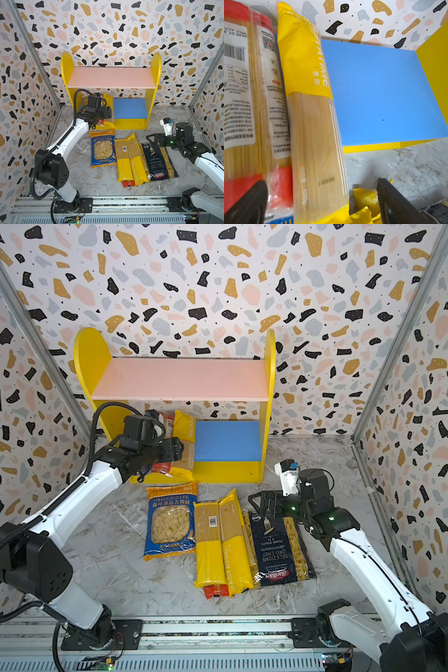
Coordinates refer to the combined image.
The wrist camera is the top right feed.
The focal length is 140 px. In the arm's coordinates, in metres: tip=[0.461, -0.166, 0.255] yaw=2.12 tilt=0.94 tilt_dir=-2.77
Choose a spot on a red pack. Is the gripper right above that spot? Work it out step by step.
Red pack: at (237, 85)
Going straight down, the gripper lands at: (307, 187)
Offset right in the picture: about -0.088 m
Offset up in the picture: about 0.101 m
Picture right, in the arm's axes = (cos(yaw), sin(yaw)) = (cos(2.12), sin(2.12)) = (-0.522, 0.853)
Picture up, in the arm's axes = (-sin(yaw), cos(yaw)) = (-0.853, -0.522)
Move = offset right * picture right + offset up * picture up = -0.088 * (-0.522, 0.853) + 0.101 * (-0.853, -0.522) = (-0.040, -0.128) m
Goal = tip + move = (0.461, -0.166) + (-0.040, -0.128) = (0.421, -0.294) m
Length of the move = sqrt((-0.040)^2 + (-0.128)^2) = 0.134 m
Lined up (within 0.02 m)? 0.134 >= 0.02, so no
